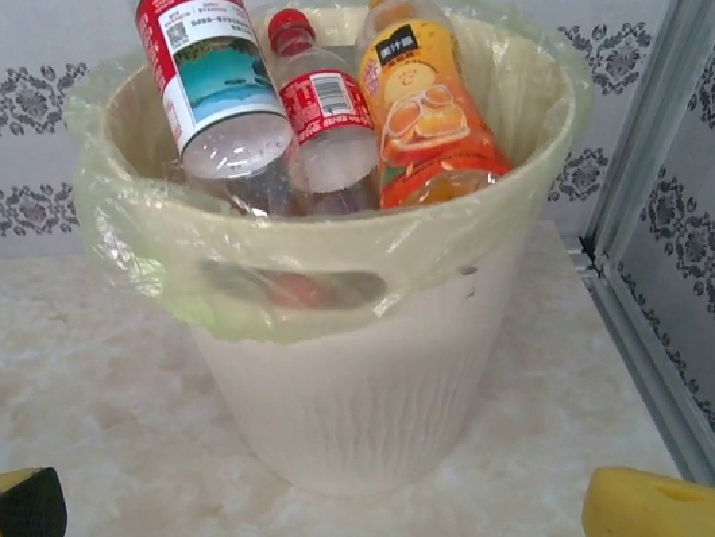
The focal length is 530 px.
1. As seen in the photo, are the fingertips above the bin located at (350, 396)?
No.
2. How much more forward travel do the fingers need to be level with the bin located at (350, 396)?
Approx. 18.5 cm.
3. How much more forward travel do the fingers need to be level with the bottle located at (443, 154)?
Approx. 17.0 cm.
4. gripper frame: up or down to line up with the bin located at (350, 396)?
In the gripper frame, the vertical direction toward the bin located at (350, 396) is down.
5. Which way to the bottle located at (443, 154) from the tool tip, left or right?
Should be right.
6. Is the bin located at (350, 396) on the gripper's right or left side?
From what I can see, right.
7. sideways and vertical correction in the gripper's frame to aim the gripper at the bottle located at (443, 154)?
The gripper should go 5.4 cm to the right and 2.6 cm up.
